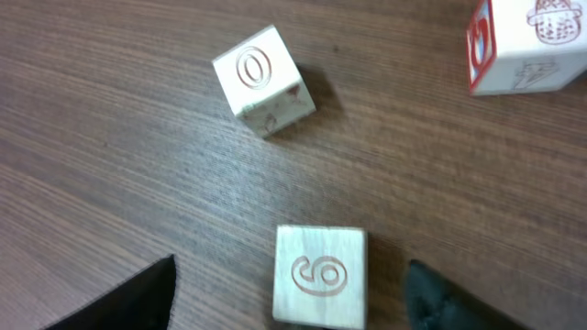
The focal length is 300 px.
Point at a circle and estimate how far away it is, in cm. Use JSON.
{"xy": [253, 63], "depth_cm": 12.2}
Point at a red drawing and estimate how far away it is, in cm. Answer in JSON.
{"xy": [323, 283], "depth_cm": 9.5}
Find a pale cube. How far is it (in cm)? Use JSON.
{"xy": [526, 36], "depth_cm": 9.8}
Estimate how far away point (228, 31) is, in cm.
16.7
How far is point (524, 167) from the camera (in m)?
0.115
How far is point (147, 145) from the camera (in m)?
0.163
